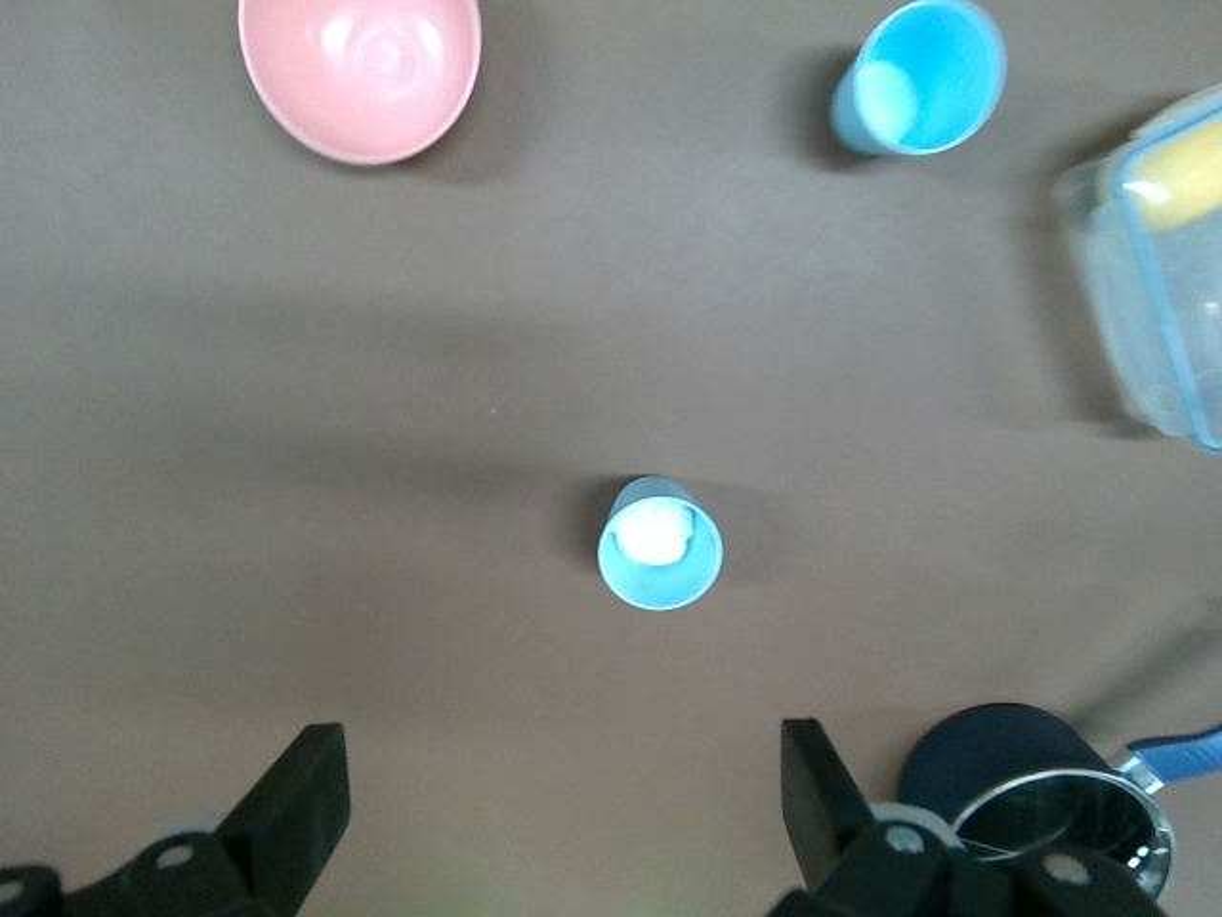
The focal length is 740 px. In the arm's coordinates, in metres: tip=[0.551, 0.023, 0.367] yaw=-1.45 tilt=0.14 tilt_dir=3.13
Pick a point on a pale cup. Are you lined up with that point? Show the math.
Pale cup: at (661, 543)
Where the gripper would land: (604, 414)
Error right in the picture ≈ 0.040 m
Error up in the picture ≈ -0.087 m
Picture right, in the arm's axes = (cos(yaw), sin(yaw)) = (cos(-1.45), sin(-1.45)) = (0.121, -0.993)
Picture up, in the arm's axes = (-sin(yaw), cos(yaw)) = (0.993, 0.121)
Move = error right · picture right + error up · picture up = 0.040 · (0.121, -0.993) + (-0.087) · (0.993, 0.121) = (-0.082, -0.050) m
Target = tip + move = (0.551, 0.023) + (-0.082, -0.050) = (0.469, -0.027) m
Length of the move = √((-0.082)² + (-0.050)²) = 0.096 m
Lined up (within 0.02 m)? 0.096 ≥ 0.02, so no
